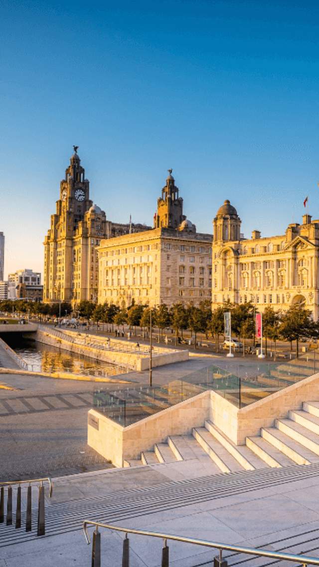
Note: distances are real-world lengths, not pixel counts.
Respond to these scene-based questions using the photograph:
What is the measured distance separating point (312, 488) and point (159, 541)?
4.37 meters

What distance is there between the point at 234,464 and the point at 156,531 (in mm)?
7463

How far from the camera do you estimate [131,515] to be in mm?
9625

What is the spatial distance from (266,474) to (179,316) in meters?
53.3

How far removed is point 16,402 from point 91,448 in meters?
10.3

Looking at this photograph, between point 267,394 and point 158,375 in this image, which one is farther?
point 158,375

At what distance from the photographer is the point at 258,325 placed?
4503 cm

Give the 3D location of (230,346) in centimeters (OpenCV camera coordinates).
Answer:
(727, 641, 5009)

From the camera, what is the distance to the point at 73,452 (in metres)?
19.6

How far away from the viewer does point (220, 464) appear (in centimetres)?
1591

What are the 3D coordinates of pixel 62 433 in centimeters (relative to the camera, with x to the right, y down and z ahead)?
(-440, 679, 2219)

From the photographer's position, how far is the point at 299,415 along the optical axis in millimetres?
17828

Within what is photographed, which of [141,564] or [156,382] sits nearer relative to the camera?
[141,564]

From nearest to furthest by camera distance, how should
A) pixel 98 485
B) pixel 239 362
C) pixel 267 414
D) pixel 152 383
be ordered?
pixel 98 485
pixel 267 414
pixel 152 383
pixel 239 362

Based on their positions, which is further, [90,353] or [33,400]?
[90,353]

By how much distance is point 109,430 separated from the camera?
758 inches

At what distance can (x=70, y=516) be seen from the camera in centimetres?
1010

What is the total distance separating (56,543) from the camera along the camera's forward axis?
847cm

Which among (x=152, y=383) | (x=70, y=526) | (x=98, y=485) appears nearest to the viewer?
(x=70, y=526)

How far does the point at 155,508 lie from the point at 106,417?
9921 millimetres

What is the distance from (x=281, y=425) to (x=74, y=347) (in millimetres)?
57759

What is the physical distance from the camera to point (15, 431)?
22406mm

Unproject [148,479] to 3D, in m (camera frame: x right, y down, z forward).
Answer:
(-0.33, 5.75, 14.38)
